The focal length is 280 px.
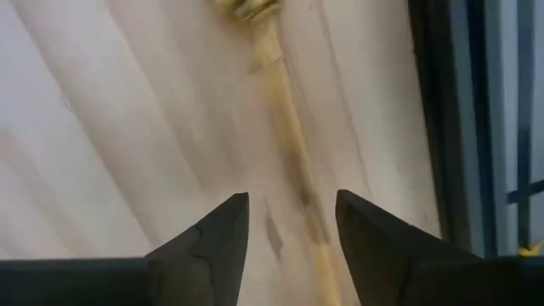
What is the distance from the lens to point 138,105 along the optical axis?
102 millimetres

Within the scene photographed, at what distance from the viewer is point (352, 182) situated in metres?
0.13

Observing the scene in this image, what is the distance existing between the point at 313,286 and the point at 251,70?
0.12m

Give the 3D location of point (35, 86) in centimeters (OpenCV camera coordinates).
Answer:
(-8.1, -2.3, 9.3)

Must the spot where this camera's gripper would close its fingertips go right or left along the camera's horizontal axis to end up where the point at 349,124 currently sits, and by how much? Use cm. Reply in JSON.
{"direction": "right", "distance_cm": 2.4}

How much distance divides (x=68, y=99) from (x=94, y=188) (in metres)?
0.04

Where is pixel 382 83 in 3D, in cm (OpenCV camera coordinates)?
(4.9, -3.1, 11.9)

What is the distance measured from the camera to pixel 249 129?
11.3 cm

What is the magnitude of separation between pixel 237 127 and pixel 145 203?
0.165ft

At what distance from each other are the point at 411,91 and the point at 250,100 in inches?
2.87

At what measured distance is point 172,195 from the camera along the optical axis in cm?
11.6

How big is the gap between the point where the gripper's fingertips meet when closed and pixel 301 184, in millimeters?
18

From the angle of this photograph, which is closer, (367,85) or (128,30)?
(128,30)

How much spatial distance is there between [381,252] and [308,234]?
6.5 centimetres

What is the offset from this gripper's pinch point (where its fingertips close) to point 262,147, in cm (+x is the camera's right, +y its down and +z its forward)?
(-1.4, -2.1, 0.7)

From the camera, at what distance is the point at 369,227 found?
7.9 centimetres

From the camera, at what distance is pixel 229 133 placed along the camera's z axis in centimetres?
11.2

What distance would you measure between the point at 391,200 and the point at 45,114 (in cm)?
15.2

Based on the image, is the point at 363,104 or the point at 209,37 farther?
the point at 363,104

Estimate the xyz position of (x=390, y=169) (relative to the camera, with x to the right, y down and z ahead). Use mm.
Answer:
(58, 8, 133)

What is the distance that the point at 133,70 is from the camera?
0.10 meters

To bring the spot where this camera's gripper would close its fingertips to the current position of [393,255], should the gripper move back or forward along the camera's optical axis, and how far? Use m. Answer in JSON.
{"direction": "back", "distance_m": 0.042}

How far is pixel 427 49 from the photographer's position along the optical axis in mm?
118

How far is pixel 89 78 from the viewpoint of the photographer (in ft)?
0.31
